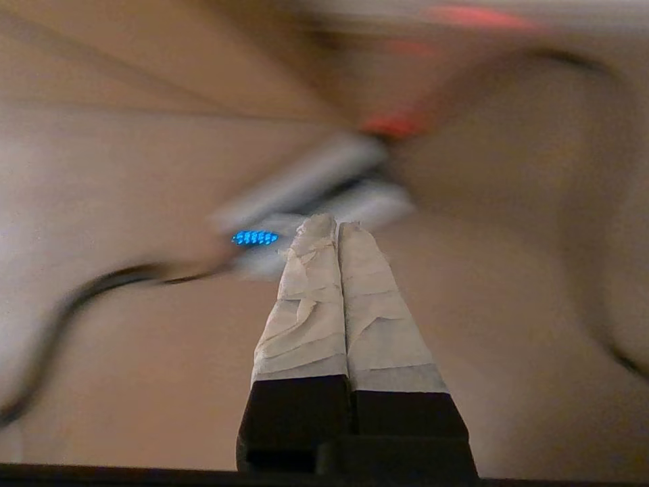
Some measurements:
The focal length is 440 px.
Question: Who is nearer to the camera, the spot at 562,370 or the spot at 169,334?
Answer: The spot at 562,370.

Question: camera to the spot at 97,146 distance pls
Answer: Roughly 67.6 cm.

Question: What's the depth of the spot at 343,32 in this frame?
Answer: Roughly 53.1 cm.

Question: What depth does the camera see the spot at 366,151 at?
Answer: Roughly 52.2 cm.

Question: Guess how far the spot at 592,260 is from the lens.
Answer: Roughly 52.3 cm.

